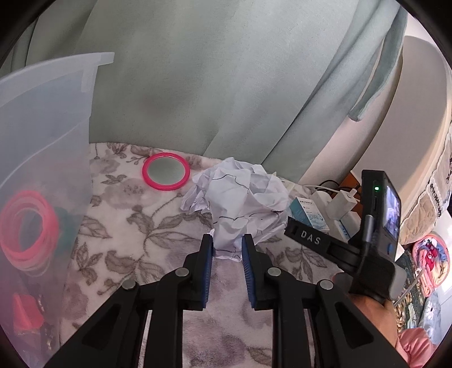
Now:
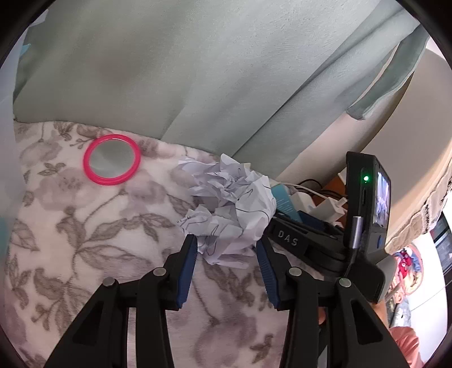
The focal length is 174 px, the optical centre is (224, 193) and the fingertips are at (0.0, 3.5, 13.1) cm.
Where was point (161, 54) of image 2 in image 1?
[194, 88]
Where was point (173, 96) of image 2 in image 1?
[207, 120]
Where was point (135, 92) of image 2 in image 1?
[179, 119]
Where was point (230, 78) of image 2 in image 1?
[250, 104]
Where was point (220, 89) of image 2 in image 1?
[245, 113]
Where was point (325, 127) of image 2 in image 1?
[333, 132]
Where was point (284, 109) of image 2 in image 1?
[296, 123]
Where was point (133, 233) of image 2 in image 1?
[192, 223]
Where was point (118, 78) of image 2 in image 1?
[163, 108]
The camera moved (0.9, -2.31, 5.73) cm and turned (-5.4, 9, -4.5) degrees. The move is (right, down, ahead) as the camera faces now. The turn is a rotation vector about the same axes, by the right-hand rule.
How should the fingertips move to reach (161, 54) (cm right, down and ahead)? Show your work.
Same point in image 1: (194, 88)
Lens distortion: too large to triangulate
Estimated depth ≈ 12.5 cm
Right of the camera ≈ -6.4 cm
Down from the camera ≈ -14.1 cm
Offset = (right, down, depth) - fingertips = (-6.4, -14.1, 12.5) - (0.0, 3.5, 13.1) = (-6.4, -17.6, -0.6) cm
Between the fingers? no
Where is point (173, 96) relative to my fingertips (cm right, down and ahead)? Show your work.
Same point in image 1: (207, 120)
Lens distortion: too large to triangulate
Estimated depth ≈ 16.8 cm
Right of the camera ≈ -5.8 cm
Down from the camera ≈ -11.0 cm
Offset = (right, down, depth) - fingertips = (-5.8, -11.0, 16.8) - (0.0, 3.5, 13.1) = (-5.8, -14.5, 3.7) cm
Between the fingers? no
